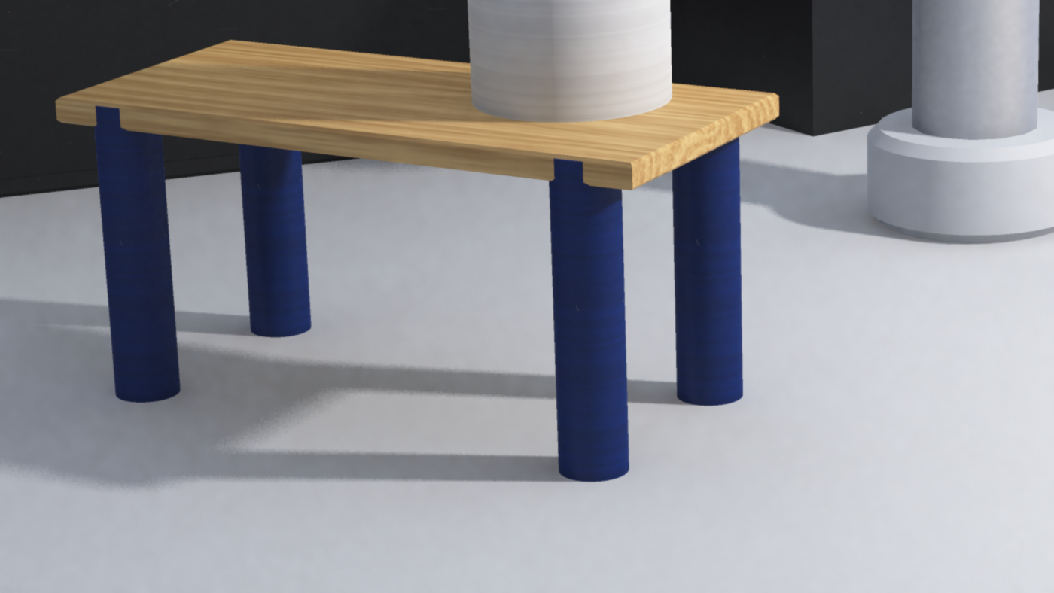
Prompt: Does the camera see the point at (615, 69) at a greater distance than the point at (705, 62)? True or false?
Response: false

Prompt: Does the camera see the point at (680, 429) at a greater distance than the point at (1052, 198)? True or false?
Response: false

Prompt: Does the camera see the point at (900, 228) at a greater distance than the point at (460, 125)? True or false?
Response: true

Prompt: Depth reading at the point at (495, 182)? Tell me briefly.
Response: 46.2 in.

